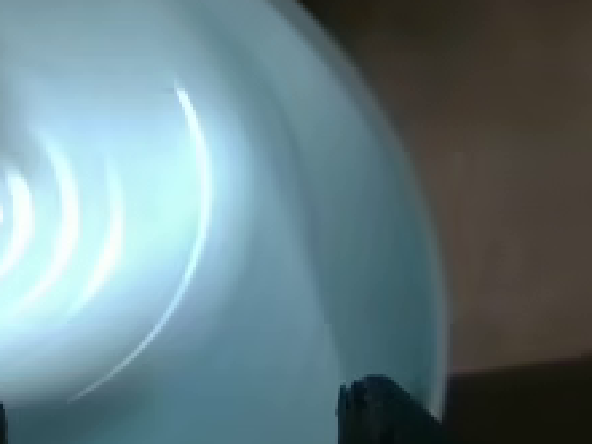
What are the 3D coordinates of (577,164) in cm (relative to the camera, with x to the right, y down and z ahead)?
(4.4, -1.0, 14.6)

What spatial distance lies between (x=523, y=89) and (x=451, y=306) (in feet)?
0.13

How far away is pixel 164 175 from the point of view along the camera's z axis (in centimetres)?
12.2

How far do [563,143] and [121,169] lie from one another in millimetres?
70

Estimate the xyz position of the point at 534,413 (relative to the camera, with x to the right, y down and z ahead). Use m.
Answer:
(0.042, 0.034, 0.173)

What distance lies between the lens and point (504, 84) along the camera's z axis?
13.5 cm

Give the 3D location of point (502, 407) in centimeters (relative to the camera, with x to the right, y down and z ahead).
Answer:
(3.6, 3.3, 17.0)

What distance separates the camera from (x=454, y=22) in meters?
0.13

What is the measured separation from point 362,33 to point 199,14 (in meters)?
0.03

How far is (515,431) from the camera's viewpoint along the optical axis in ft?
0.57

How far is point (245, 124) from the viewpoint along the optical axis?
4.68 inches

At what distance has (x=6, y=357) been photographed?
0.13 m

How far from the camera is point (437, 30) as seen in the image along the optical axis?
128mm

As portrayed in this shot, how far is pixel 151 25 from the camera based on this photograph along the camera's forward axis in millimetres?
109

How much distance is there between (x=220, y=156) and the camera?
12.2 cm
